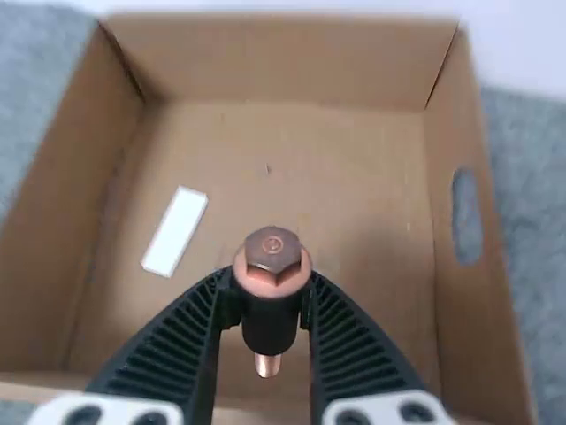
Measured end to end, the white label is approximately five centimetres.
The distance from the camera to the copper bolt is eleven centimetres.
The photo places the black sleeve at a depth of twelve centimetres.
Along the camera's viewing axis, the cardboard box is twenty-two centimetres out.
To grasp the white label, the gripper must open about two centimetres.
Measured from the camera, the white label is twenty-two centimetres away.
